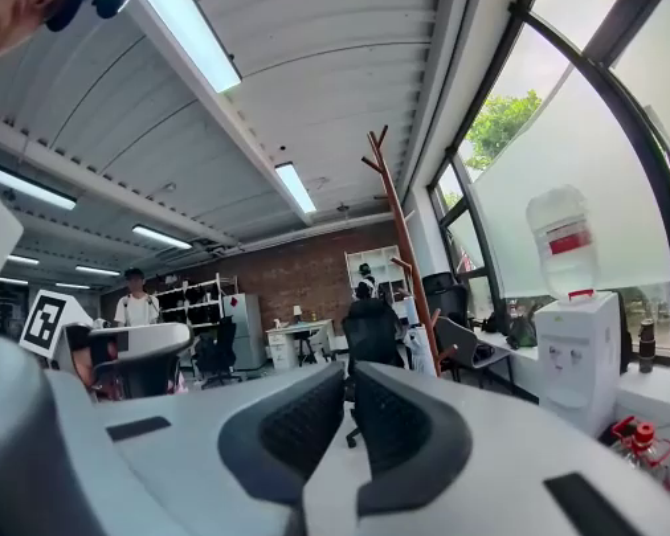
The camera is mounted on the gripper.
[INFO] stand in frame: yes
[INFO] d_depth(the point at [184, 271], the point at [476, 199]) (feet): 10
